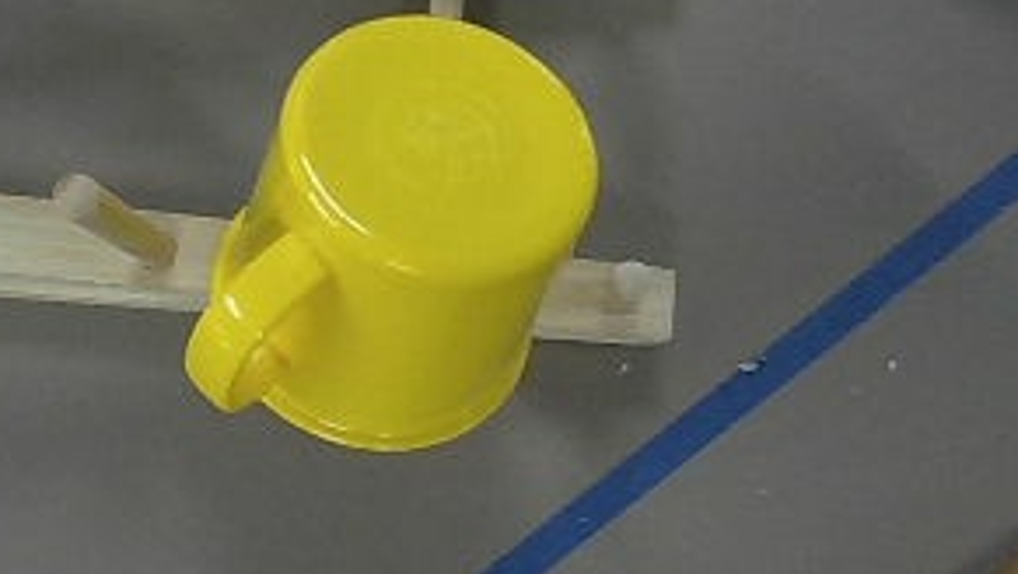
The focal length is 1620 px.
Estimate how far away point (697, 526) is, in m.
0.411
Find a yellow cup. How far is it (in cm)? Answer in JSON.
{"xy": [404, 236], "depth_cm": 31.2}
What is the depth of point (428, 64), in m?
0.333
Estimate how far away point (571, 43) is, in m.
0.432
